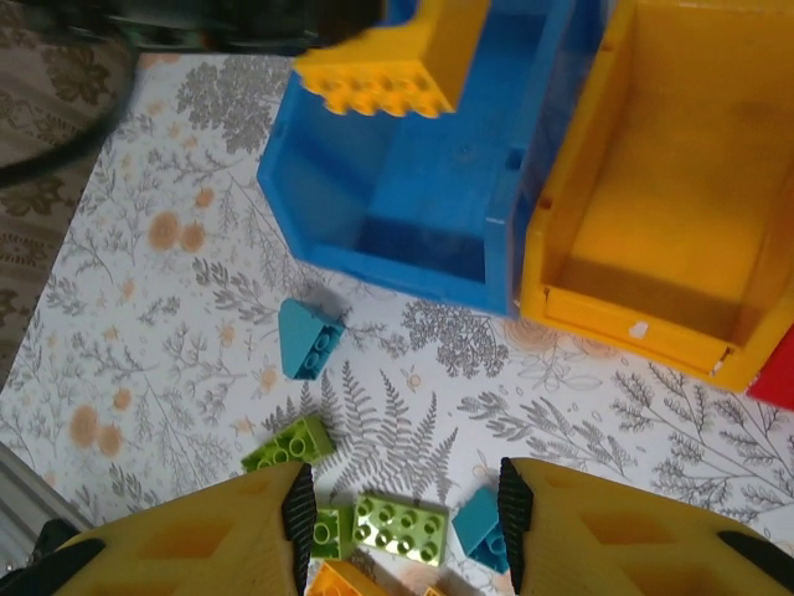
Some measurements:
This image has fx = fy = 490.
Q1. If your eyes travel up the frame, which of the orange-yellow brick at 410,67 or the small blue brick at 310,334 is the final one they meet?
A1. The orange-yellow brick

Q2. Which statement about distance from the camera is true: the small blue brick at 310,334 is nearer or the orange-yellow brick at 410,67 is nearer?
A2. The orange-yellow brick is nearer

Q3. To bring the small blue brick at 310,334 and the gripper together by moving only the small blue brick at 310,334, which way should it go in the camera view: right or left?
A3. Right

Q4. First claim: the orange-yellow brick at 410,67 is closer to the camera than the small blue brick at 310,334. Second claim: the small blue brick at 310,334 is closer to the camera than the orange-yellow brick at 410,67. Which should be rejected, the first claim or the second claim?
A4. The second claim

